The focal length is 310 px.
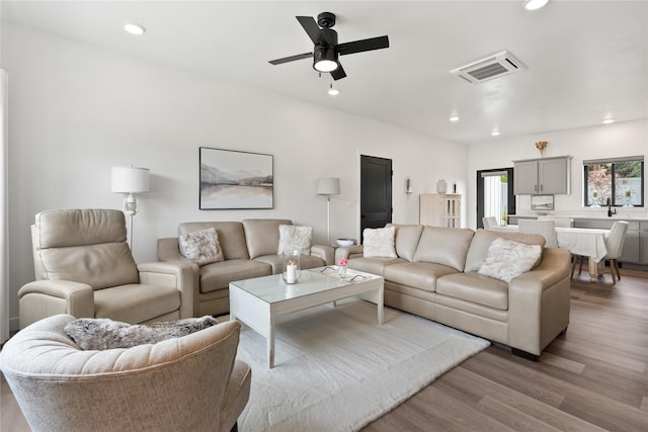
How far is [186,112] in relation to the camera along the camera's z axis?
3.71m

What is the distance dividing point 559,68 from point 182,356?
459 centimetres

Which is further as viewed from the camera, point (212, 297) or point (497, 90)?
point (497, 90)

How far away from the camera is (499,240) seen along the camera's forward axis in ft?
9.61

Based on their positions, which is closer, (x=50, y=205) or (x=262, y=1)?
(x=262, y=1)

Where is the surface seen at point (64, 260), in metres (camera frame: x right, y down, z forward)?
(-2.10, 0.36, 2.46)

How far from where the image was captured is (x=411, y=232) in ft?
12.7

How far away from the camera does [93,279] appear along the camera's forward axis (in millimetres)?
2508

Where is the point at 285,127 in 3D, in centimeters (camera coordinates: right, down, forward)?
(-58, -132, 458)

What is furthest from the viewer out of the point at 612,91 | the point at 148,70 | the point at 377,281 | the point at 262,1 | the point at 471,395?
the point at 612,91

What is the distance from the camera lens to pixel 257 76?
12.6 ft

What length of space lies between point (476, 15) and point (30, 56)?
398cm

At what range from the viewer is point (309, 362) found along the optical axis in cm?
222

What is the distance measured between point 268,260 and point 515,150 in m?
6.64

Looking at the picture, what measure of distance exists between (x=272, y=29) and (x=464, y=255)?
2.93m

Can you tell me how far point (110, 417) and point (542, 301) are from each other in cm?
261

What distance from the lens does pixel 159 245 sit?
3242 mm

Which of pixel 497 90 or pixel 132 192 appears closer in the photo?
pixel 132 192

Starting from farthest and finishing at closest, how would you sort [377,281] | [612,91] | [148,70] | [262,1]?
[612,91] > [148,70] > [377,281] > [262,1]

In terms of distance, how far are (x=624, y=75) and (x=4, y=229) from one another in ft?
21.6

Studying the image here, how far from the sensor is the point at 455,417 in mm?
1691

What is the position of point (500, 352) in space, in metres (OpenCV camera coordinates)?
(1.40, 1.09, 2.43)

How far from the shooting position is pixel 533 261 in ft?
8.39
